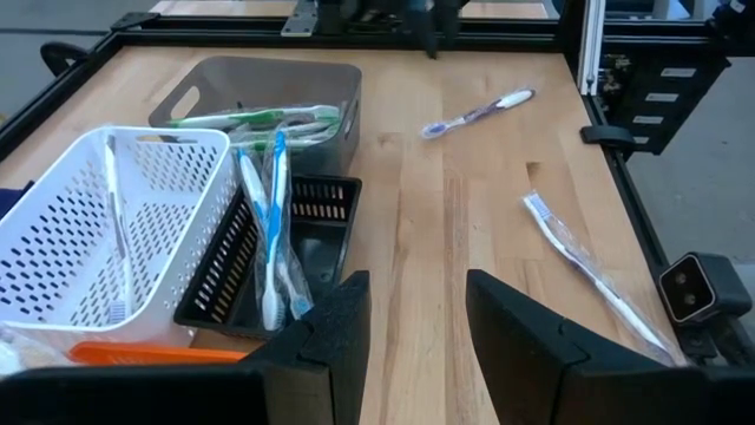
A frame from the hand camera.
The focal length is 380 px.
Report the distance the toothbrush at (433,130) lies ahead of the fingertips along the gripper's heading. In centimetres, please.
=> 38
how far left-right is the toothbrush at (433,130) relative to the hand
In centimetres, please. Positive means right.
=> 5
